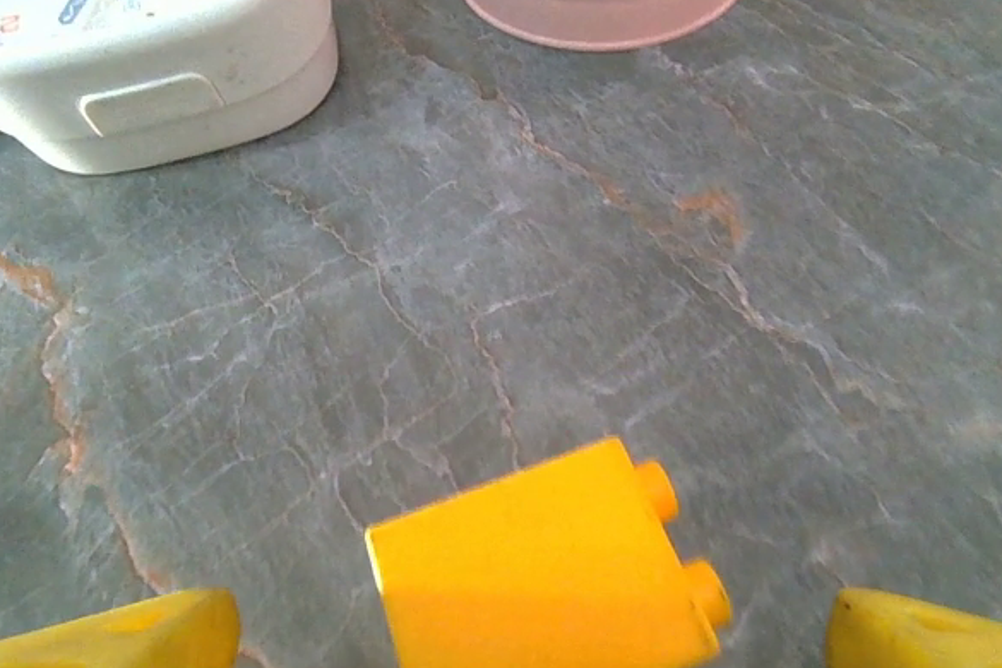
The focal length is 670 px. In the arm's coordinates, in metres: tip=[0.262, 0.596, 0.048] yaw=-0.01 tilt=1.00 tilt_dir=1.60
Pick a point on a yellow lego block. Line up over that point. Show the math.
Yellow lego block: pixel (542, 600)
Where the gripper would land: (533, 621)
Gap right in the picture ~ 0.002 m
Gap up in the picture ~ 0.001 m
Picture right, in the arm's axes = (cos(yaw), sin(yaw)) = (cos(-0.01), sin(-0.01)) = (1.000, -0.010)
Picture up, in the arm's axes = (-sin(yaw), cos(yaw)) = (0.010, 1.000)
Move = gap right * picture right + gap up * picture up = 0.002 * (1.000, -0.010) + 0.001 * (0.010, 1.000) = (0.002, 0.001) m
Target = tip + move = (0.262, 0.596) + (0.002, 0.001) = (0.264, 0.597) m
Distance to move = sqrt(0.002**2 + 0.001**2) = 0.002 m
Lined up to begin with (within 0.02 m)? 0.002 < 0.02, so yes
